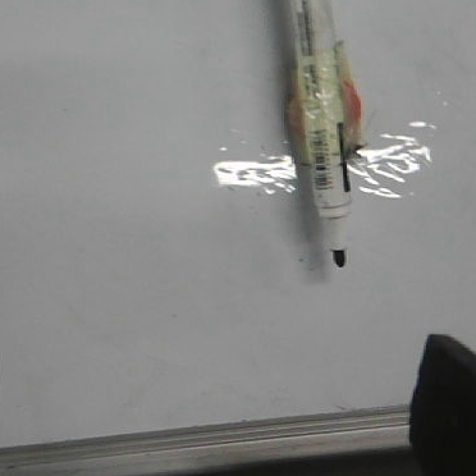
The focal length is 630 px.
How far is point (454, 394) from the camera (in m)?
0.10
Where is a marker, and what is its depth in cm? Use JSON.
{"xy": [320, 60], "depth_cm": 24.2}
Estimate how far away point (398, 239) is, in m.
0.28
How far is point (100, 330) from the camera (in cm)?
27.5
